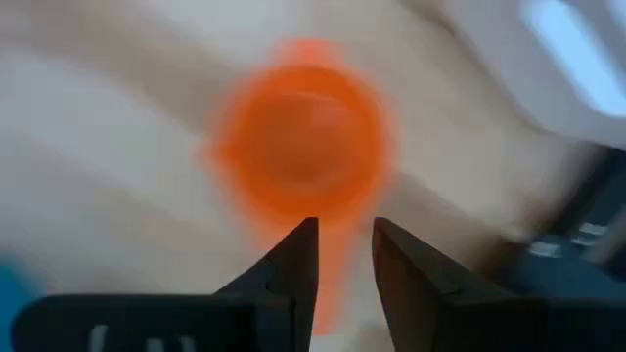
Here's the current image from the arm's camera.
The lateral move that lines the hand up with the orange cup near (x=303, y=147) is 1.8cm left.
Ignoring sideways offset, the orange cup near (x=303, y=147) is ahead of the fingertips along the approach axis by 7.1cm.
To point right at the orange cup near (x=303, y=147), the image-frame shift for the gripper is up.
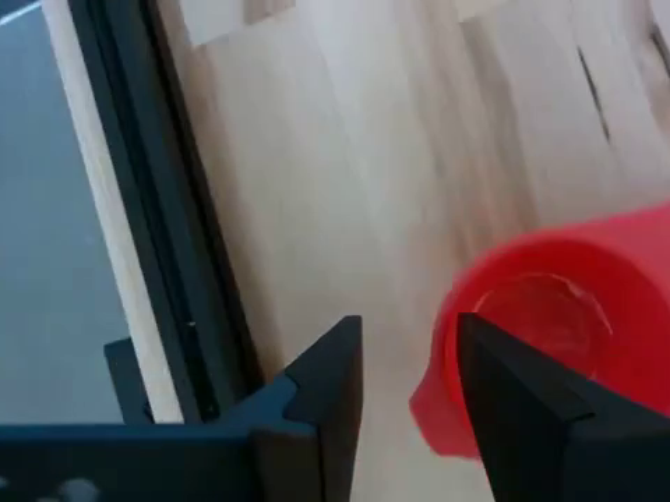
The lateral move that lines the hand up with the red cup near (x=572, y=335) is 4.7cm right.
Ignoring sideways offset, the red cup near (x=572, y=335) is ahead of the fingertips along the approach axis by 1.3cm.
